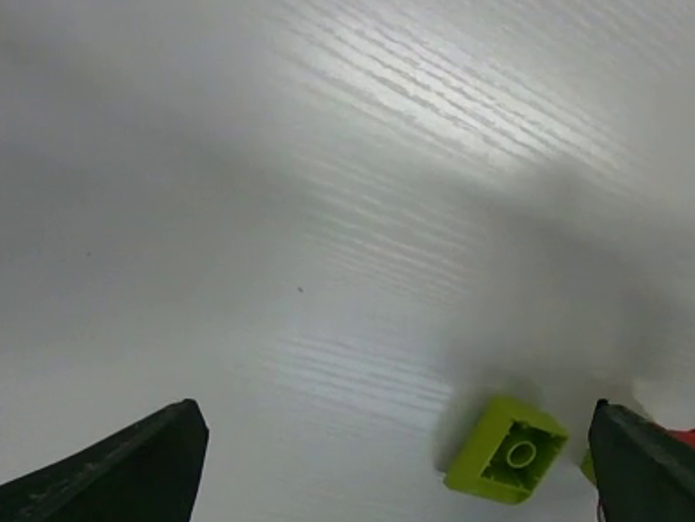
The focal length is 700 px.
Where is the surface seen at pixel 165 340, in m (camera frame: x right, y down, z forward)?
(-0.063, 0.028, 0.251)

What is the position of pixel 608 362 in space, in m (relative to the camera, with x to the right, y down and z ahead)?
(0.117, 0.045, 0.301)

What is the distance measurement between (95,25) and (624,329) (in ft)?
0.755

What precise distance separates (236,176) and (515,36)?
105 mm

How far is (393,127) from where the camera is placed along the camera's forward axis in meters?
0.243

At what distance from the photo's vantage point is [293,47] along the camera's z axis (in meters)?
0.227

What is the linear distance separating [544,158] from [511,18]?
0.166 ft

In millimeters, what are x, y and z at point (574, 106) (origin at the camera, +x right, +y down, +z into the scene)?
(83, -57, 254)

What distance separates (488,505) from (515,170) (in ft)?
0.516

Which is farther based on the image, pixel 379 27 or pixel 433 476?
pixel 433 476

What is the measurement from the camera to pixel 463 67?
24.0cm

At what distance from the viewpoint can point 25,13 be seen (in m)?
0.209

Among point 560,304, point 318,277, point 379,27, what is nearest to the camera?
point 379,27

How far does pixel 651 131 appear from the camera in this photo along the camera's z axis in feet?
0.870

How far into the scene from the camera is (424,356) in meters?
0.277

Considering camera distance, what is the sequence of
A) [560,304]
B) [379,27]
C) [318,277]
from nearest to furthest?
[379,27]
[318,277]
[560,304]

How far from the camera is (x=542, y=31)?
0.242 meters

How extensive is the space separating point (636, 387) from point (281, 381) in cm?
16.5

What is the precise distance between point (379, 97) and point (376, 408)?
0.397 feet

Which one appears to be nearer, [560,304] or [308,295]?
[308,295]

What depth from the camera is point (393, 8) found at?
229 millimetres

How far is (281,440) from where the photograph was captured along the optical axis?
10.87 inches

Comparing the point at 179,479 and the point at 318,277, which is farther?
the point at 318,277
